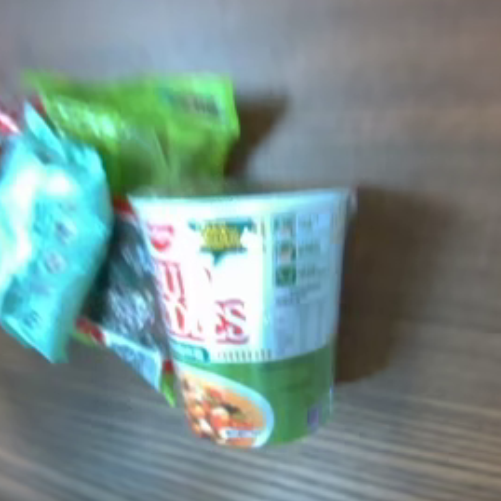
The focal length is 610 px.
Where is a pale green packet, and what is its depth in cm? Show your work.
Position in the image: (49, 211)
Edges: (8, 328), (78, 141)
Apparent size = sqrt((78 - 8)^2 + (328 - 141)^2) = 200 px
Real size: about 10.8 cm
Distance from the camera = focal length * real size / apparent size = 610 * 10.8 / 200 = 32.9 cm
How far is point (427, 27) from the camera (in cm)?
26.1
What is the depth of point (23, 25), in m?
0.380
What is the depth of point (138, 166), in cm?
31.7
